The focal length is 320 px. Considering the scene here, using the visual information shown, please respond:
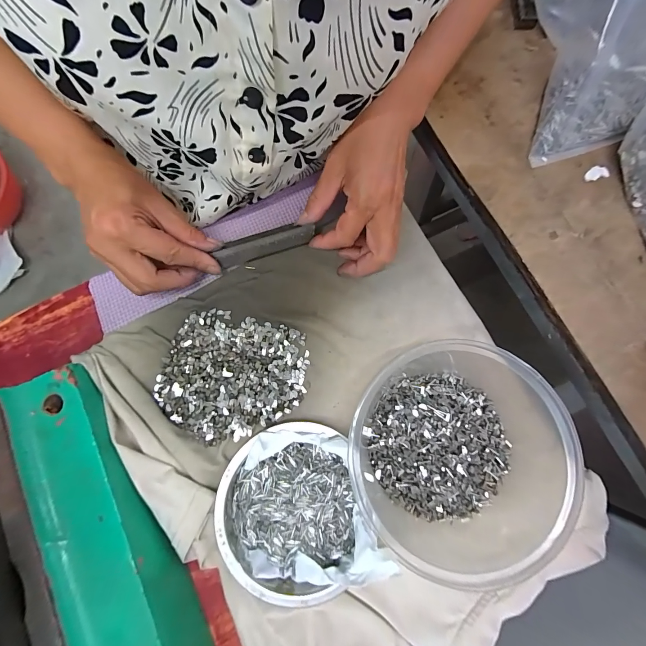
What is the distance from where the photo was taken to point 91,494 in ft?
0.724

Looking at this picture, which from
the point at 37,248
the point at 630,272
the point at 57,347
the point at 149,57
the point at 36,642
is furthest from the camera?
the point at 37,248

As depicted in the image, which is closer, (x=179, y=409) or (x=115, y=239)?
(x=115, y=239)

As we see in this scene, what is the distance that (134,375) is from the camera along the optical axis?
270 mm

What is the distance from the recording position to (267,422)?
26.6cm

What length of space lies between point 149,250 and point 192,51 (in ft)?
0.442

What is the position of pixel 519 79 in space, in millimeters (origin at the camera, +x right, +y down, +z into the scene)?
(186, -230, 300)

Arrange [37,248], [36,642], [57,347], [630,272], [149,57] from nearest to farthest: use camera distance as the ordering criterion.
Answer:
1. [149,57]
2. [36,642]
3. [630,272]
4. [57,347]
5. [37,248]

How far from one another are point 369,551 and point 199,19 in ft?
1.075

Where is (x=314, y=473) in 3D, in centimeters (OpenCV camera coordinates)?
(-0.7, 12.4, 26.1)

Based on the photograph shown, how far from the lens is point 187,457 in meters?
0.252

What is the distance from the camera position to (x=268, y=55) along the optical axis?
16.5 centimetres

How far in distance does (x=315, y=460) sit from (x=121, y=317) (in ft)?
0.720

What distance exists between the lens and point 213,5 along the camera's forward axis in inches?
6.00

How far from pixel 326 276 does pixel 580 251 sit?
213 millimetres

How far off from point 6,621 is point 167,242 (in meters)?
0.255

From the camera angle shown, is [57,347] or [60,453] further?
[57,347]

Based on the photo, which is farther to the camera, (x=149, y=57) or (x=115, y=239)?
(x=115, y=239)

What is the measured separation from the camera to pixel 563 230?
0.268 m

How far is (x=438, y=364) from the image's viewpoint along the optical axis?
268mm

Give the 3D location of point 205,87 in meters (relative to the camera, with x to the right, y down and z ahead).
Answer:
(-0.068, -0.137, 0.184)

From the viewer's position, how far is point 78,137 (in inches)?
9.94

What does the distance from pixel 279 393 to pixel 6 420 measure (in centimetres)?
19.0
